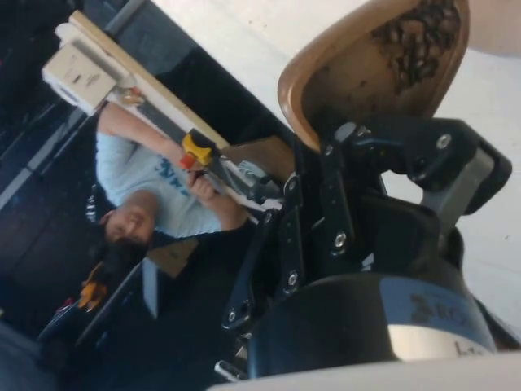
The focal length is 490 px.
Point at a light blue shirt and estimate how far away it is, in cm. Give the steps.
Pixel: (129, 167)
Edges: (96, 157), (220, 226)
Apparent span = √((220 − 96)² + (226 − 157)²) = 142 px
Actual span ≈ 52.6 cm
Depth = focal length × actual span / apparent span = 490 × 52.6 / 142 = 181.5 cm
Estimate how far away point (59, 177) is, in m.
4.366
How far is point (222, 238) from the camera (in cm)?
348.8
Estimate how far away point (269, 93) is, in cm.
69.2
